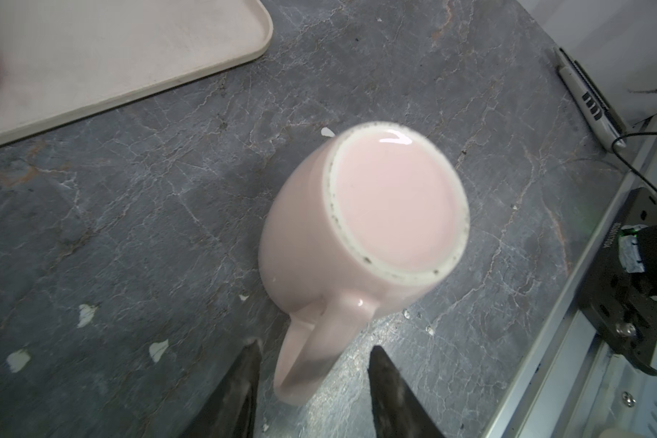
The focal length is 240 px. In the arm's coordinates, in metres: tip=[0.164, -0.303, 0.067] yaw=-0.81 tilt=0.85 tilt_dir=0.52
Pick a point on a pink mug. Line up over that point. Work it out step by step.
Pink mug: pixel (373, 212)
Where the gripper would land: (312, 357)
Gap right in the image ≈ 0.009 m
Gap up in the image ≈ 0.043 m
Image right, in the arm's axes = (cos(yaw), sin(yaw)) = (cos(-0.81), sin(-0.81)) = (0.689, -0.724)
Image up, in the arm's axes = (-sin(yaw), cos(yaw)) = (0.724, 0.689)
Move = gap right × image right + gap up × image up = 0.009 × (0.689, -0.724) + 0.043 × (0.724, 0.689) = (0.037, 0.023) m
New position = tip + move = (0.164, -0.303) + (0.037, 0.023) = (0.201, -0.280) m
Distance to move = √(0.037² + 0.023²) = 0.044 m
Lined up to begin with (within 0.02 m)? 0.044 ≥ 0.02, so no
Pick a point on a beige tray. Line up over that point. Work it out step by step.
Beige tray: pixel (107, 56)
Where the gripper would land: (312, 357)
Gap right in the image ≈ -0.134 m
Gap up in the image ≈ 0.174 m
Image right, in the arm's axes = (cos(yaw), sin(yaw)) = (cos(-0.81), sin(-0.81)) = (0.689, -0.724)
Image up, in the arm's axes = (-sin(yaw), cos(yaw)) = (0.724, 0.689)
Move = gap right × image right + gap up × image up = -0.134 × (0.689, -0.724) + 0.174 × (0.724, 0.689) = (0.034, 0.217) m
New position = tip + move = (0.164, -0.303) + (0.034, 0.217) = (0.198, -0.086) m
Distance to move = √(0.034² + 0.217²) = 0.220 m
Lined up to begin with (within 0.02 m)? 0.220 ≥ 0.02, so no
